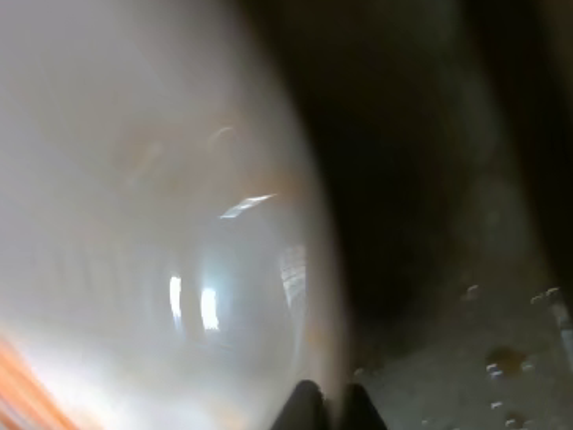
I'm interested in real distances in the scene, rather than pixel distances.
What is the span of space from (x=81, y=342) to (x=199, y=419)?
1.46 inches

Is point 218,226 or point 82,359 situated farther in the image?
point 82,359

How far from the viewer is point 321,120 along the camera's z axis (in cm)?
8.8

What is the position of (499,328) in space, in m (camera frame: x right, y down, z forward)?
(0.039, 0.021, 0.090)

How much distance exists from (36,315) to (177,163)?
6.8 centimetres

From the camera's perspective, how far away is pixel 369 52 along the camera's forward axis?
80 millimetres

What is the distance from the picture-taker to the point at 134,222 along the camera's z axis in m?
0.12

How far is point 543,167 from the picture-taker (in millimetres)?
75

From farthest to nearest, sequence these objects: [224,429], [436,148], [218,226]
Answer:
[224,429], [218,226], [436,148]

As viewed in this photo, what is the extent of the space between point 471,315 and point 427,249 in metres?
0.01

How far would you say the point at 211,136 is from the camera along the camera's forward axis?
0.326 feet

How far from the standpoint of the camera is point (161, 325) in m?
0.12

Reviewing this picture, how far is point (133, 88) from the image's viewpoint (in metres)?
0.10

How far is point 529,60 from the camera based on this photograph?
70mm

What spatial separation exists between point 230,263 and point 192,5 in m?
0.05

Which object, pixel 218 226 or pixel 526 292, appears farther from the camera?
pixel 218 226

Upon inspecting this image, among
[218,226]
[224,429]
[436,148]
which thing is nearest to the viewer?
[436,148]

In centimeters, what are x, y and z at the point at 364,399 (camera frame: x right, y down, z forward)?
(1.3, 3.0, 8.2)

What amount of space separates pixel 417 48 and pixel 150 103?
53 millimetres

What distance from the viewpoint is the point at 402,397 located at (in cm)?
10.7

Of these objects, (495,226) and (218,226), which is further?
(218,226)

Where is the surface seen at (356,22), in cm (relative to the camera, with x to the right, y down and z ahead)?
(1.1, -3.0, 7.9)

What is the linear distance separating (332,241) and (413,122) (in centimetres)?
2.8
